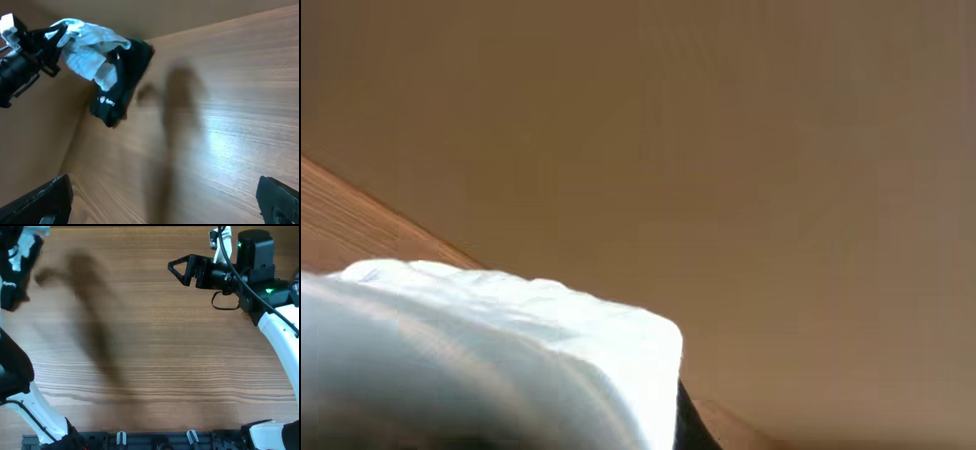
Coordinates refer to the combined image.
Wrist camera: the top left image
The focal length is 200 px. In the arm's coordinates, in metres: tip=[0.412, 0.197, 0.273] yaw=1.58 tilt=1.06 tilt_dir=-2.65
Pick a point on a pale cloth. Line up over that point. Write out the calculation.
Pale cloth: at (87, 50)
Where the gripper would land: (292, 201)
Gap right in the picture ≈ -0.291 m
Gap up in the picture ≈ 0.303 m
Picture right, in the arm's axes = (cos(yaw), sin(yaw)) = (cos(1.58), sin(1.58)) = (-0.009, 1.000)
Picture up, in the arm's axes = (-sin(yaw), cos(yaw)) = (-1.000, -0.009)
Move = gap right · picture right + gap up · picture up = -0.291 · (-0.009, 1.000) + 0.303 · (-1.000, -0.009) = (-0.300, -0.294) m
Target = tip + move = (0.412, 0.197) + (-0.300, -0.294) = (0.112, -0.097) m
Distance to move = √((-0.300)² + (-0.294)²) = 0.420 m
Lined up already (within 0.02 m)? 0.420 ≥ 0.02, so no
